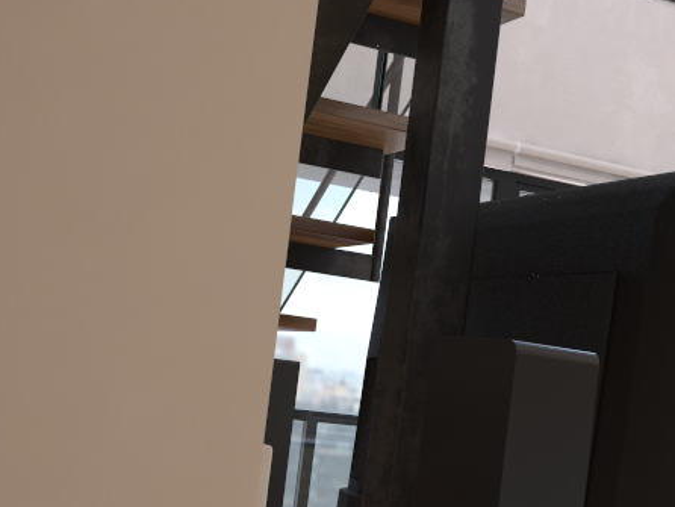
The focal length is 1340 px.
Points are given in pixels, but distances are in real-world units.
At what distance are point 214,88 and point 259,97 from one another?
0.06 feet

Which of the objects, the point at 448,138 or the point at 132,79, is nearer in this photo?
the point at 132,79

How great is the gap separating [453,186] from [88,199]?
1640 millimetres

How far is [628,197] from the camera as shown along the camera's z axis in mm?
1891

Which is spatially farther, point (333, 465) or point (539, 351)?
point (333, 465)

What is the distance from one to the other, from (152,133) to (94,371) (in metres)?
0.09

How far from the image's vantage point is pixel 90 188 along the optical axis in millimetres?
526

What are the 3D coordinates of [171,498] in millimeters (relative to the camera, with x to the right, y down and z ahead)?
(-65, 96, 532)

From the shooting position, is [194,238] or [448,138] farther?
[448,138]

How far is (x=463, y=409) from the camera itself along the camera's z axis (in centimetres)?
106

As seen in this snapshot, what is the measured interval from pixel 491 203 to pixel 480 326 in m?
0.23

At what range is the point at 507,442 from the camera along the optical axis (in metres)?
1.01

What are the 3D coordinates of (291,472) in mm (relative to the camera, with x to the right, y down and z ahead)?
(-164, 784, 4801)

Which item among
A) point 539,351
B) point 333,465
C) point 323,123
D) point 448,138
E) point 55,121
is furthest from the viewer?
point 333,465

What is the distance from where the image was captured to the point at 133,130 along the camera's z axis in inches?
21.0

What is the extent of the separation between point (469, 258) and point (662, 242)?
421 mm

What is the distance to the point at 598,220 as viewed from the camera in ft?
6.39

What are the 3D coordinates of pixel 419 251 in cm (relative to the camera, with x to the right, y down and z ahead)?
(13, 0, 211)

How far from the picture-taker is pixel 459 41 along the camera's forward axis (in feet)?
7.07

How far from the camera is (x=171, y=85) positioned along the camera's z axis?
0.54m

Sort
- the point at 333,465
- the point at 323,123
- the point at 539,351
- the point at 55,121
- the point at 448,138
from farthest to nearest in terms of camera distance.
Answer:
1. the point at 333,465
2. the point at 323,123
3. the point at 448,138
4. the point at 539,351
5. the point at 55,121

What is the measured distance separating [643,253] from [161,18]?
4.52 feet

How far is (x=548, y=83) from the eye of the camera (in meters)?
5.20
